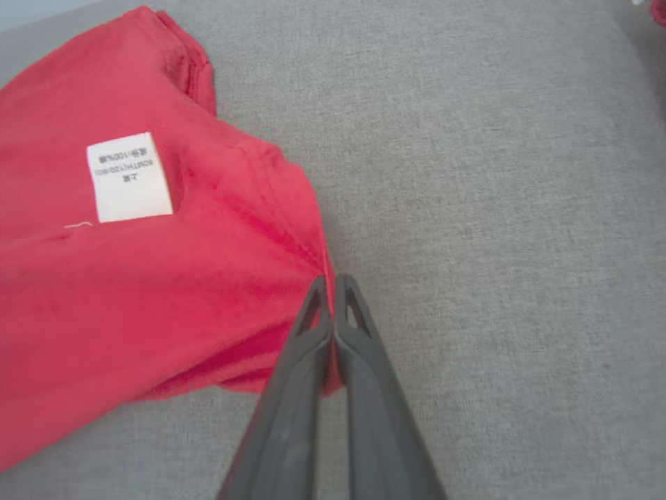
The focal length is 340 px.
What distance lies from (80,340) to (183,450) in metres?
0.077

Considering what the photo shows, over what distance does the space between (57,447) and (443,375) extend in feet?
0.633

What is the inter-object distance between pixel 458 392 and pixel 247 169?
0.472 feet

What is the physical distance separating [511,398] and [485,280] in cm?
5.3

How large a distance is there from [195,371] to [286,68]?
187 millimetres

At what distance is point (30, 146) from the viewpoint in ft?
0.700

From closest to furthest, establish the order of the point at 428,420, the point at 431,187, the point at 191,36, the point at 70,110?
the point at 428,420 < the point at 431,187 < the point at 70,110 < the point at 191,36

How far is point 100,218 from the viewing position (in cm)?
19.0

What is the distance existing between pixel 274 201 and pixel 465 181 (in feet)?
0.317

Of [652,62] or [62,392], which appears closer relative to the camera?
[62,392]

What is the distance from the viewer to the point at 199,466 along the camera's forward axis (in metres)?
0.148

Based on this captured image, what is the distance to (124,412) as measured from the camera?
160 mm

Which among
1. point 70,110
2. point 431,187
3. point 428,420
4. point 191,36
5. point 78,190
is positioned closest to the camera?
point 428,420

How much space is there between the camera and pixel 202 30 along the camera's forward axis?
0.836 ft

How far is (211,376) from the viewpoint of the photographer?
0.153 m

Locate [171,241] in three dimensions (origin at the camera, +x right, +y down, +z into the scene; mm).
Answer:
(-80, -4, 171)

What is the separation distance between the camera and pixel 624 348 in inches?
5.37

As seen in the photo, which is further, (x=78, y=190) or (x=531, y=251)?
(x=78, y=190)

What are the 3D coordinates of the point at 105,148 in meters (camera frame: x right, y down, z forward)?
(-0.131, -0.059, 0.200)

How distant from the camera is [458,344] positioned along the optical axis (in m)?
0.147

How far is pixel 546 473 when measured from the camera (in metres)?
0.128

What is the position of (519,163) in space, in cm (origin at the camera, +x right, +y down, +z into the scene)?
(9.6, -4.5, 17.2)

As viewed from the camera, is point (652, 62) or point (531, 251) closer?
point (531, 251)
